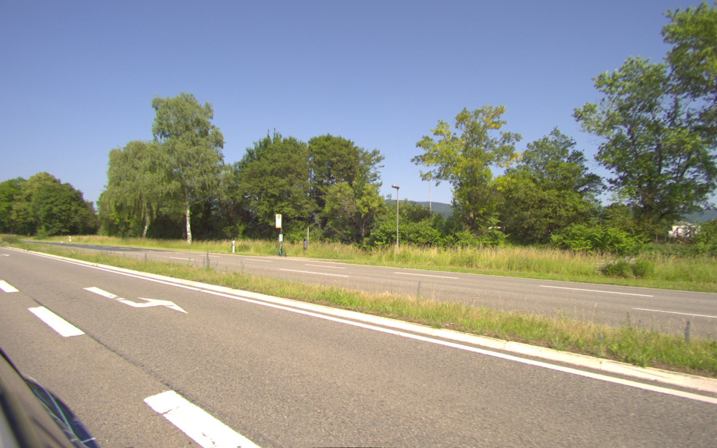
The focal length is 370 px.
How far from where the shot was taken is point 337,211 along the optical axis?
37.7 meters

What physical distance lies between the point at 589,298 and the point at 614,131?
70.6ft

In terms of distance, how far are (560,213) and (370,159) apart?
805 inches

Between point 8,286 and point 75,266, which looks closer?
point 8,286

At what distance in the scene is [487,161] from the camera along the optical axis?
105ft

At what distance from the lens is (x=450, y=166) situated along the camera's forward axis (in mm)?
37186

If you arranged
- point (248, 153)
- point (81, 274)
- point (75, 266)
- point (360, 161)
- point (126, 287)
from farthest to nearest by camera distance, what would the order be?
point (248, 153)
point (360, 161)
point (75, 266)
point (81, 274)
point (126, 287)

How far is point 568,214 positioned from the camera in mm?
26369

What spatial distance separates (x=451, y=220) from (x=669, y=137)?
15.9 m

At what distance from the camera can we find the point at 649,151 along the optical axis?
25.8 m

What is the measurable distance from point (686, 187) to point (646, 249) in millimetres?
5041

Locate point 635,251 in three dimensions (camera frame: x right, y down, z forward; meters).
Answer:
(18.26, 1.81, 24.12)

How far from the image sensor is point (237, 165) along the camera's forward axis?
51.4 meters

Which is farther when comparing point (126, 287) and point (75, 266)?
point (75, 266)

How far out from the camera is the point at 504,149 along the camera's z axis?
30.1m

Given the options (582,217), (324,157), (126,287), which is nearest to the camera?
(126,287)

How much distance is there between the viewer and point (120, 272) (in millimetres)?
13795

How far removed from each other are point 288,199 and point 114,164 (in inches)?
1076

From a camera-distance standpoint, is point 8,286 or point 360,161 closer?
point 8,286

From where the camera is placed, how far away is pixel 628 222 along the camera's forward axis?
2470cm

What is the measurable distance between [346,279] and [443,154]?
2008 cm

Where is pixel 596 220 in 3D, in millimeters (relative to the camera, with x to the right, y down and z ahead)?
(19349, -212, 29634)

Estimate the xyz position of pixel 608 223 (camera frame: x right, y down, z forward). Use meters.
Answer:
(17.78, 0.07, 25.92)
